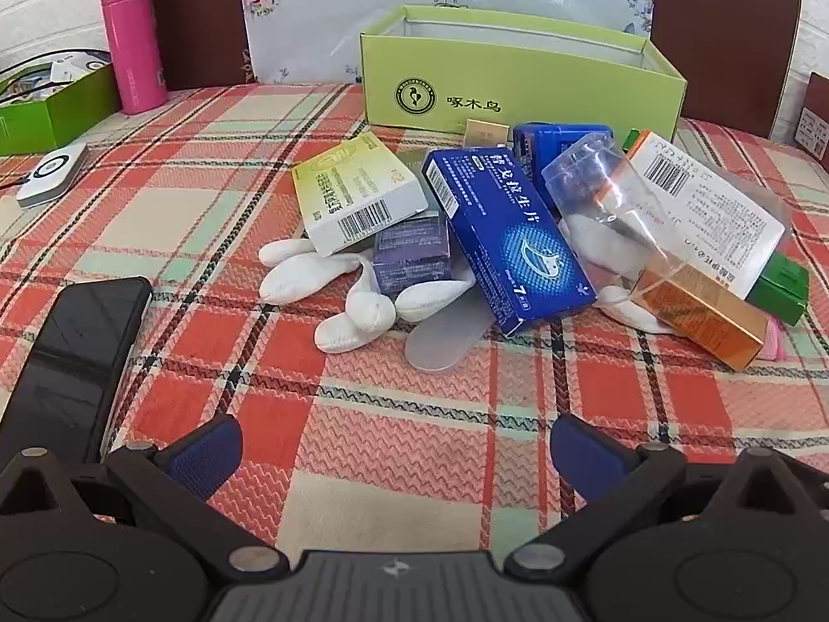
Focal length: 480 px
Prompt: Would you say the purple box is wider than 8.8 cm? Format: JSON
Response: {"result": false}

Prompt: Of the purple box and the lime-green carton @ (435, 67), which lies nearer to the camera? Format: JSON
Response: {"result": "purple box"}

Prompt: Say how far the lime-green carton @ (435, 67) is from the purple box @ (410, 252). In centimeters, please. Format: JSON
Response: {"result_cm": 21.3}

